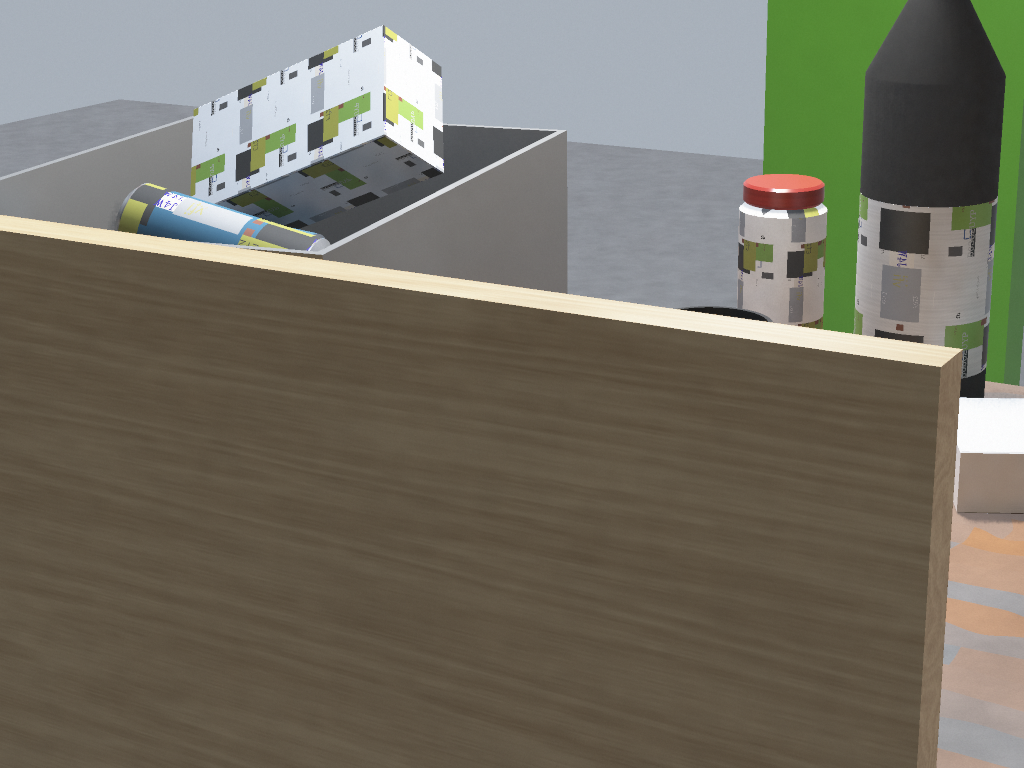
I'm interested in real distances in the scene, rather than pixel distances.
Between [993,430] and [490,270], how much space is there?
348 mm

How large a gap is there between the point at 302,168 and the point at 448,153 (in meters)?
0.19

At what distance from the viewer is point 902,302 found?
1.20 m

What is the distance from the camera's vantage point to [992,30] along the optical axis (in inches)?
97.07

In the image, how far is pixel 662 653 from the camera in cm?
61.0

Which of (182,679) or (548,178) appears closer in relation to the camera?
(182,679)

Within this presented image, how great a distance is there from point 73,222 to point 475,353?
0.76 m

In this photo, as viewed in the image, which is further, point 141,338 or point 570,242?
point 570,242

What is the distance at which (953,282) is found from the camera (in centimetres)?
119.4

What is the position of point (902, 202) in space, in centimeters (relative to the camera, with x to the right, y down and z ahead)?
(24.8, -11.5, 118.5)

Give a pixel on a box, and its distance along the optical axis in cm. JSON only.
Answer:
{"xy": [323, 133], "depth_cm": 123.8}

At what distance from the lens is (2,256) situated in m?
0.72

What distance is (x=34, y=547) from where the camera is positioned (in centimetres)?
75.4

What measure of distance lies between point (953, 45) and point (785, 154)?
1.51 m

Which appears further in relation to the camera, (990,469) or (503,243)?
(503,243)

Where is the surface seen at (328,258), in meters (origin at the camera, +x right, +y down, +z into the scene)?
(-0.101, -0.069, 1.025)

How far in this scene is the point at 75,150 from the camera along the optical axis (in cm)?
633.9

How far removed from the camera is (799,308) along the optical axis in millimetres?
1333
